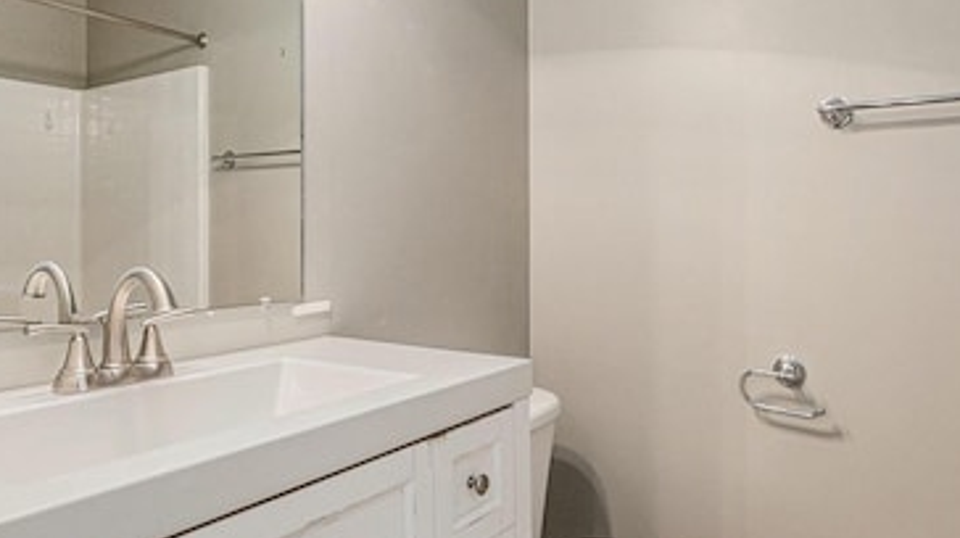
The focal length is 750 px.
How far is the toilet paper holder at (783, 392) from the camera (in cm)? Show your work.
Edges: (738, 376), (826, 416)
Physical size ≈ 21.9 cm
Size in the image = √((826 - 738)² + (416 - 376)²) = 97 px
Depth = focal length × physical size / size in the image = 750 × 21.9 / 97 = 169.3 cm
